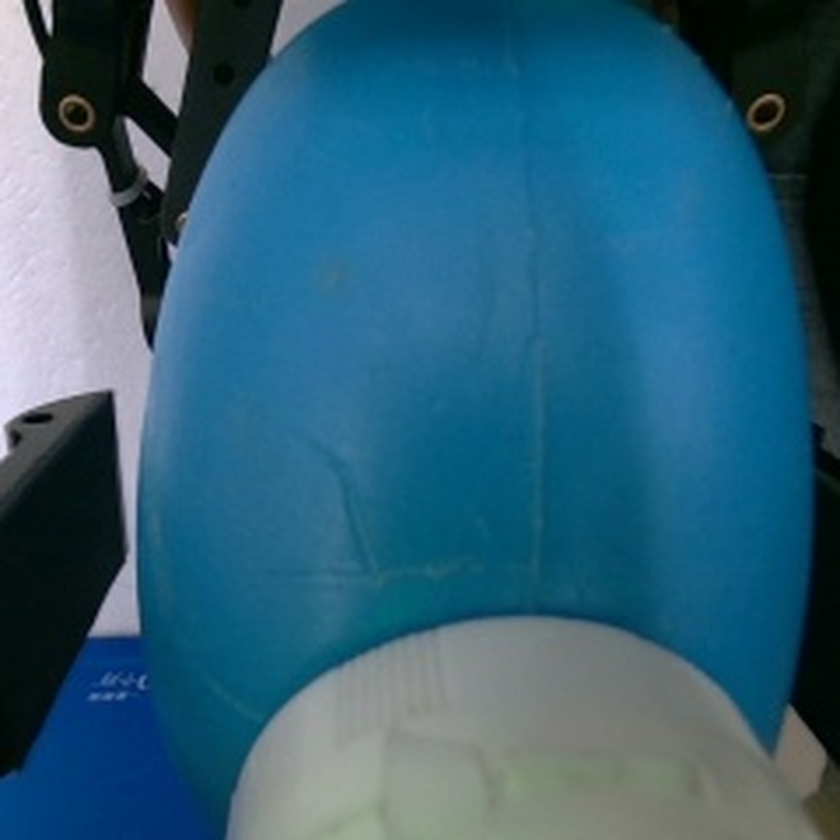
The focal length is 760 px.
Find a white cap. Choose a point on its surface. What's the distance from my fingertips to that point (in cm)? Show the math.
Where the fingertips would meet: at (397, 470), depth ≈ 11.4 cm
White cap: at (519, 736), depth ≈ 4.8 cm
Ahead = object depth − fingertip depth = 4.8 − 11.4 = -6.6 cm
Right of the fingertips ≈ 0.2 cm
Down from the fingertips ≈ 1.3 cm
Total distance = √(ahead² + right² + down²) = √((-6.6)² + 0.2² + 1.3²) = 6.7 cm
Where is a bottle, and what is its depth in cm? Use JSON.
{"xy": [484, 393], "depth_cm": 6.0}
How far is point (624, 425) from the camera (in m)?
0.061
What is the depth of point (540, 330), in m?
0.060
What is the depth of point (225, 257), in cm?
6.7
